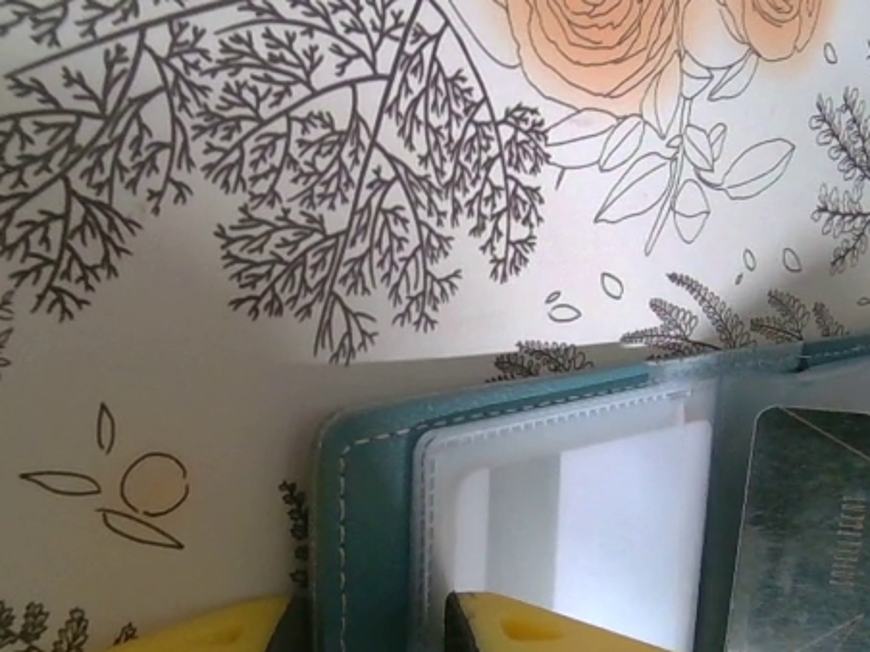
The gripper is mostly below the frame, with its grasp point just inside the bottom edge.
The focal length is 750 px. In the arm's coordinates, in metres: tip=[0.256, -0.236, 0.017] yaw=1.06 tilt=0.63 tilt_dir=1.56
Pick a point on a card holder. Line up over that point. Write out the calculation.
Card holder: pixel (349, 551)
Where the gripper would land: (373, 625)
Gap right in the picture ≈ -0.005 m
Gap up in the picture ≈ 0.011 m
Picture right, in the arm's axes = (cos(yaw), sin(yaw)) = (cos(1.06), sin(1.06)) = (0.489, 0.872)
Picture up, in the arm's axes = (-sin(yaw), cos(yaw)) = (-0.872, 0.489)
Move = gap right × picture right + gap up × picture up = -0.005 × (0.489, 0.872) + 0.011 × (-0.872, 0.489) = (-0.012, 0.001) m
New position = tip + move = (0.256, -0.236) + (-0.012, 0.001) = (0.244, -0.235) m
Length of the move = √((-0.012)² + 0.001²) = 0.012 m
Already lined up (within 0.02 m)? 0.012 < 0.02, so yes
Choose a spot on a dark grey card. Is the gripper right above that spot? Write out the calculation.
Dark grey card: pixel (853, 562)
Where the gripper would land: (373, 625)
Gap right in the picture ≈ 0.070 m
Gap up in the picture ≈ -0.002 m
Picture right, in the arm's axes = (cos(yaw), sin(yaw)) = (cos(1.06), sin(1.06)) = (0.489, 0.872)
Picture up, in the arm's axes = (-sin(yaw), cos(yaw)) = (-0.872, 0.489)
Move = gap right × picture right + gap up × picture up = 0.070 × (0.489, 0.872) + (-0.002) × (-0.872, 0.489) = (0.036, 0.060) m
New position = tip + move = (0.256, -0.236) + (0.036, 0.060) = (0.292, -0.176) m
Length of the move = √(0.036² + 0.060²) = 0.070 m
Lined up (within 0.02 m)? 0.070 ≥ 0.02, so no
